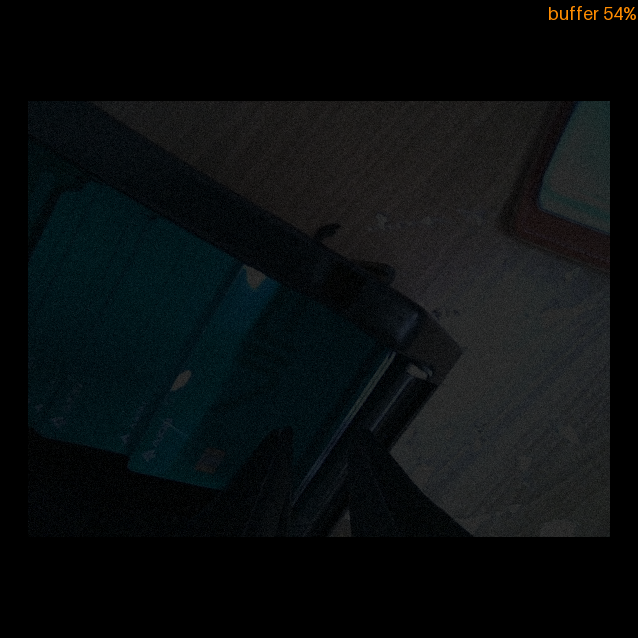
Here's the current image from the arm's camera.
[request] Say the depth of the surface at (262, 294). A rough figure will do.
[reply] 121 mm.
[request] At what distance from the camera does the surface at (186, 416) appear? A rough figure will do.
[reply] 128 mm.
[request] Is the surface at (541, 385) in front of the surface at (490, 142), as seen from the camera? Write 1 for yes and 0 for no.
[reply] 0
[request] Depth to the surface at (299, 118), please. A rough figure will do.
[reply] 130 mm.
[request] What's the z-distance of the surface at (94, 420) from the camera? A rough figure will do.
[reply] 127 mm.
